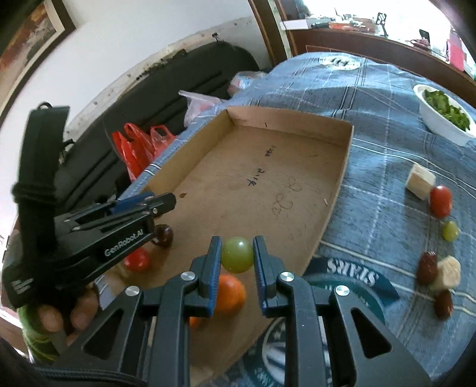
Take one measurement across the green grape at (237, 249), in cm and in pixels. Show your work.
Real span ≈ 2.3 cm
Edges: (237, 236), (237, 273)
Span in pixels = 273 - 236 = 37 px
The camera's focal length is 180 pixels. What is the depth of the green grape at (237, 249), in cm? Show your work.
Depth = focal length × real span / span in pixels = 180 × 2.3 / 37 = 11.2 cm
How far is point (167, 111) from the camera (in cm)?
89.8
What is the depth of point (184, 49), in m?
0.877
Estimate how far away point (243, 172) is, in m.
0.223
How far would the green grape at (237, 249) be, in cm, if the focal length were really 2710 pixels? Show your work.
Depth = focal length × real span / span in pixels = 2710 × 2.3 / 37 = 168.5 cm
